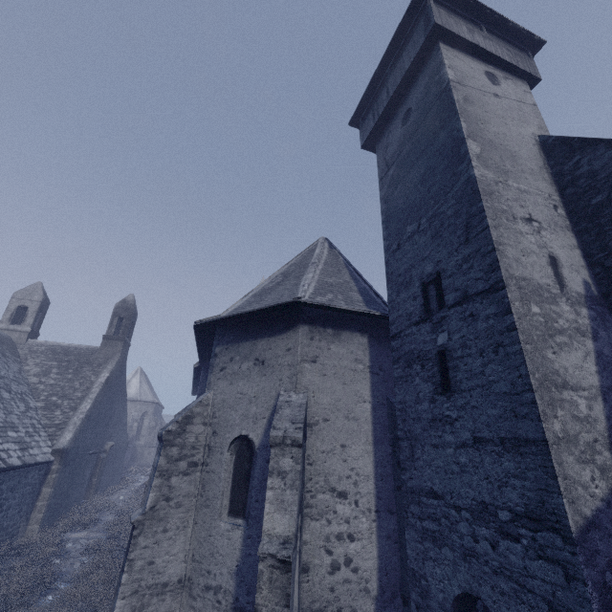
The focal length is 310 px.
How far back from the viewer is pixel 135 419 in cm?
3734

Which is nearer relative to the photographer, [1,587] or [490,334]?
[490,334]

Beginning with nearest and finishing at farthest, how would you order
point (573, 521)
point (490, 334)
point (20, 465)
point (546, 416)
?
point (573, 521) → point (546, 416) → point (490, 334) → point (20, 465)

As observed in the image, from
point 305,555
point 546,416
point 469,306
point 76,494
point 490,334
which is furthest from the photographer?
point 76,494

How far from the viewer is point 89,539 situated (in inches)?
469

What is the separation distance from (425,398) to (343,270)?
18.0 ft

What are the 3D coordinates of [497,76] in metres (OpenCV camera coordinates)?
(5.21, -6.25, 8.32)

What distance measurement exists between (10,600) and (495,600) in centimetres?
1040

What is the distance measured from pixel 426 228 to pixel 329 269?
3805 millimetres

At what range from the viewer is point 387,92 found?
9.69m

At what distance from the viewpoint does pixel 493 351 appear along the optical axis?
16.3 feet

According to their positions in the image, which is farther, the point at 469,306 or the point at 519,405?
the point at 469,306

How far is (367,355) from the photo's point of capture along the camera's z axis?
8438mm

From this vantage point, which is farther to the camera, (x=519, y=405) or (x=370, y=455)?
(x=370, y=455)

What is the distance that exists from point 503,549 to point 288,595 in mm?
3434

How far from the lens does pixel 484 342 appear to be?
5.18 meters

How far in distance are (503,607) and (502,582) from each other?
29cm

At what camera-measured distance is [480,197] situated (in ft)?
19.0

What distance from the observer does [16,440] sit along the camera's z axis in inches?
437

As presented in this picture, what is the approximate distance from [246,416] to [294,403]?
5.58 feet

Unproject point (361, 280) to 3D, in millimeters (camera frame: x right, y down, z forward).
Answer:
(1904, -862, 10414)

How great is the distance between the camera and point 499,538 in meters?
4.39

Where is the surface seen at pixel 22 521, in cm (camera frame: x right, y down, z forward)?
(-1048, 797, 1131)
